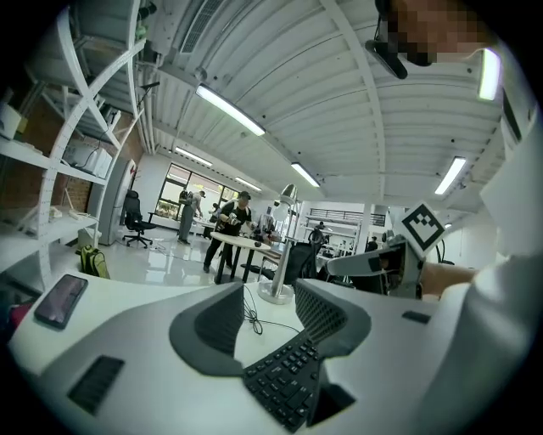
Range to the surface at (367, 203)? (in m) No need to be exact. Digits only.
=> 3.5
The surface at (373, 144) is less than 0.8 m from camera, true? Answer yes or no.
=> No.
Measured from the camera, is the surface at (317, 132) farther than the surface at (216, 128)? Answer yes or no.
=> No.
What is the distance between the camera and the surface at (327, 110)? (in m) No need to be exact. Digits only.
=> 1.5
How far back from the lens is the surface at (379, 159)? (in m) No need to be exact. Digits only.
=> 2.1
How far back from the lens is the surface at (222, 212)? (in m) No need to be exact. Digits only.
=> 2.1
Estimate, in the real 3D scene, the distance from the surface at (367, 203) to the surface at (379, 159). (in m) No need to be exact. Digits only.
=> 1.9
